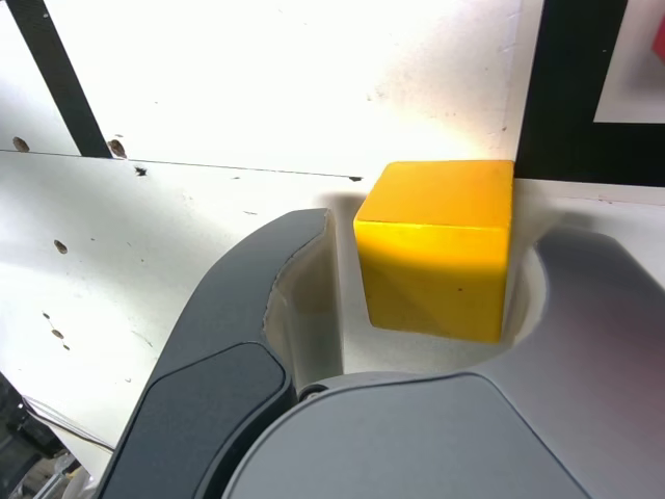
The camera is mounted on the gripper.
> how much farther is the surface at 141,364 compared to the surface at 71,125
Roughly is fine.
Looks like 5 in.
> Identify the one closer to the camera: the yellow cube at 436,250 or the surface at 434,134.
The yellow cube at 436,250 sits closer.
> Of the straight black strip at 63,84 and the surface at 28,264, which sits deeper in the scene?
The surface at 28,264 is the more distant one.
